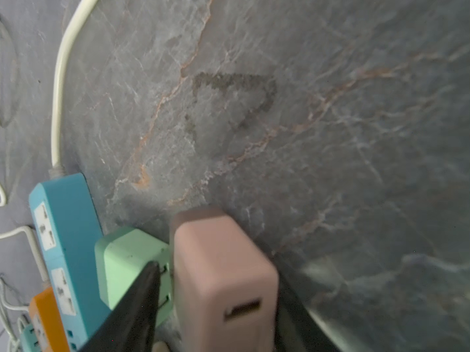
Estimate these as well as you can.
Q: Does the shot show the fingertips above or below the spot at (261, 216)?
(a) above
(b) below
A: (b)
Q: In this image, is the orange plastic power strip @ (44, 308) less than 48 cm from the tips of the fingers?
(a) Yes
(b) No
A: (a)
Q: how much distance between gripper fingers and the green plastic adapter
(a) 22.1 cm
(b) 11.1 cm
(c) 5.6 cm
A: (c)
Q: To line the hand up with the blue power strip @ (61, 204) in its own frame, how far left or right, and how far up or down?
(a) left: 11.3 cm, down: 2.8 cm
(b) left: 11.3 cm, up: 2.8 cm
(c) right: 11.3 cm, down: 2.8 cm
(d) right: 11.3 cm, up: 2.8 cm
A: (a)
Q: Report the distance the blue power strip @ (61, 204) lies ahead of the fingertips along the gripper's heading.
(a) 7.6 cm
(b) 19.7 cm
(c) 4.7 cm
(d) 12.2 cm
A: (a)
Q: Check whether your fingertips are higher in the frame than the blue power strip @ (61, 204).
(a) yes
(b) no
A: (b)
